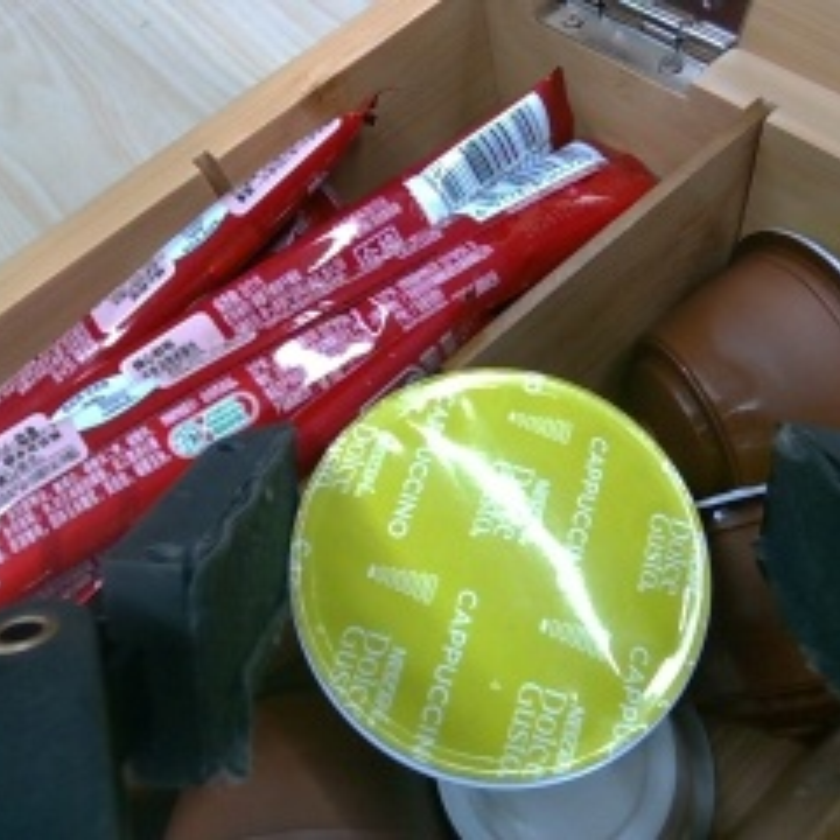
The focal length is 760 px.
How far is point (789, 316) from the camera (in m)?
0.122
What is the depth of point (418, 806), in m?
0.115
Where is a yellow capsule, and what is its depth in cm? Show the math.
Location: (505, 579)
Edge pixels: (500, 369), (500, 782)
Span in the image = 782 - 369 = 413 px
Actual span ~ 5.2 cm
Depth = focal length * actual span / span in the image = 760 * 5.2 / 413 = 9.6 cm
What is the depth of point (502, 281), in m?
0.129
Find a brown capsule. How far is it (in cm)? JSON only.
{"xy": [778, 351], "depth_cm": 12.1}
